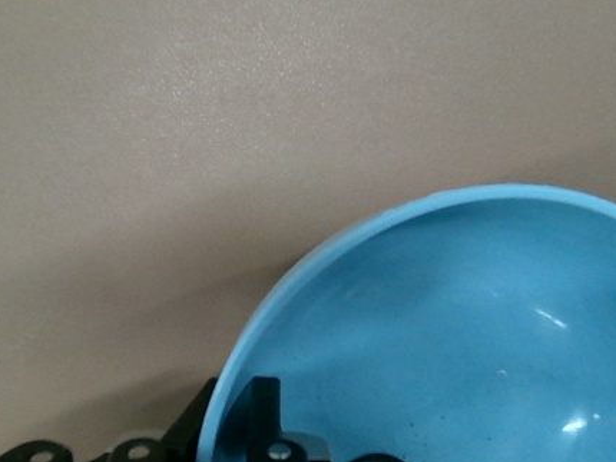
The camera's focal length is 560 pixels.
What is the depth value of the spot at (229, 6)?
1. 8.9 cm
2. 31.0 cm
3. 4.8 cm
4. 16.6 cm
4.
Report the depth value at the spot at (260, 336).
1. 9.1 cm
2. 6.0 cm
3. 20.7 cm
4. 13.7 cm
4.
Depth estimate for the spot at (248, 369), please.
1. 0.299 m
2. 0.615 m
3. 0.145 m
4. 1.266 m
3.
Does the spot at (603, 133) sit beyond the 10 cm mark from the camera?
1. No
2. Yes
2.
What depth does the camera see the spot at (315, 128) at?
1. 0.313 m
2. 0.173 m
2.
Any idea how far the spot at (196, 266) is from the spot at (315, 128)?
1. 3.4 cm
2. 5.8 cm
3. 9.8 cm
2.
